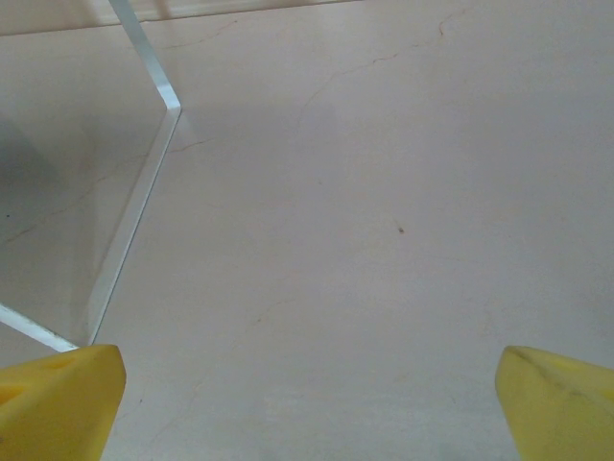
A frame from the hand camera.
Input: Estimate the camera's range to the spot at pixel (x=356, y=254). (in millimetres)
Output: 194 mm.
Input: Measure how much further back the spot at pixel (x=383, y=51) is relative to the spot at pixel (x=493, y=251). (in millimetres)
Output: 128 mm.
Input: What distance is there between the spot at pixel (x=250, y=126) and the spot at pixel (x=356, y=254), in millimetres?
Output: 138 mm.
Input: At what distance from the camera does the spot at pixel (x=325, y=112) appear, in millimetres?
Output: 271 mm.
Input: Need to know if the spot at pixel (x=580, y=318) is further from the camera than the spot at pixel (x=250, y=126).
Output: No.
Input: Give the 3D distance separating the spot at pixel (x=383, y=51) and the spot at pixel (x=493, y=251). (in millimetres)
Output: 205 mm.
Input: Any idea how far the spot at pixel (x=325, y=112) is from the spot at pixel (x=531, y=293), in millimetres?
Output: 176 mm.
Input: Find the distance between the spot at pixel (x=531, y=293) and the camera. (in millimetres)
Output: 166 mm.
